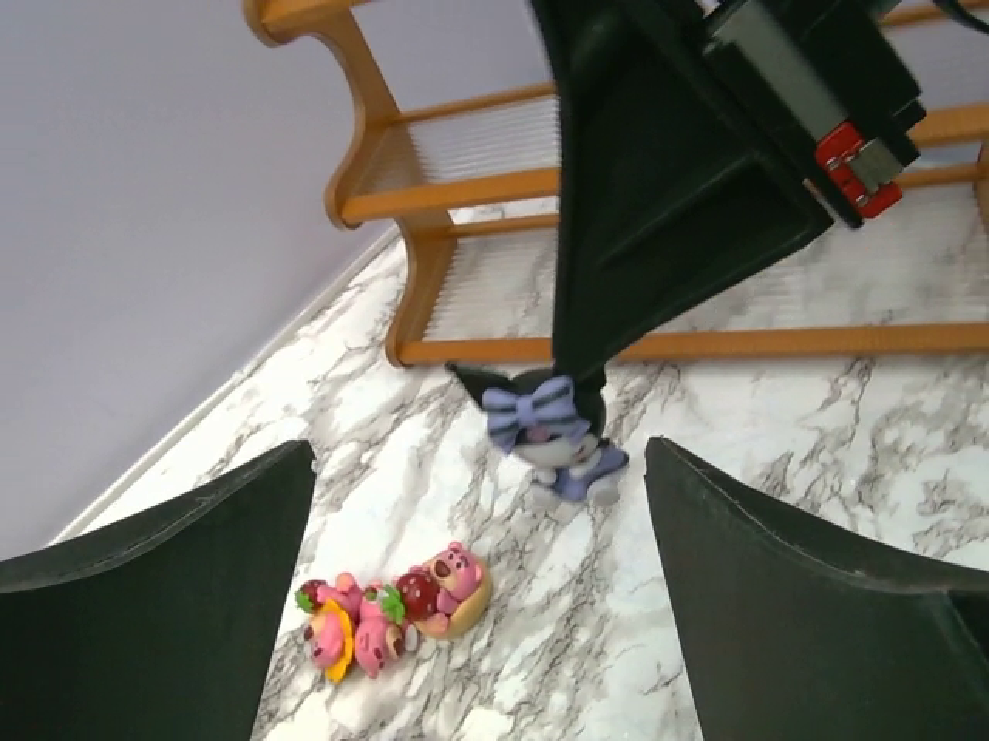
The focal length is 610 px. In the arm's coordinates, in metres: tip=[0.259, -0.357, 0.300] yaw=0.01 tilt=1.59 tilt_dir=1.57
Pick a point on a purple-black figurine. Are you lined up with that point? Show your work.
Purple-black figurine: pixel (547, 423)
Where the gripper would land if lowered straight down: (634, 712)
Error right in the picture ≈ 0.014 m (measured parallel to the ground, though from here the point appears left of the landing spot)
Error up in the picture ≈ 0.025 m
Picture right, in the arm's axes = (cos(yaw), sin(yaw)) = (cos(0.01), sin(0.01)) = (1.000, 0.010)
Picture up, in the arm's axes = (-sin(yaw), cos(yaw)) = (-0.010, 1.000)
Move = error right · picture right + error up · picture up = 0.014 · (1.000, 0.010) + 0.025 · (-0.010, 1.000) = (0.014, 0.025) m
New position = tip + move = (0.259, -0.357) + (0.014, 0.025) = (0.273, -0.332) m
Distance to move = √(0.014² + 0.025²) = 0.029 m
Lined up (within 0.02 m)? 0.029 ≥ 0.02, so no
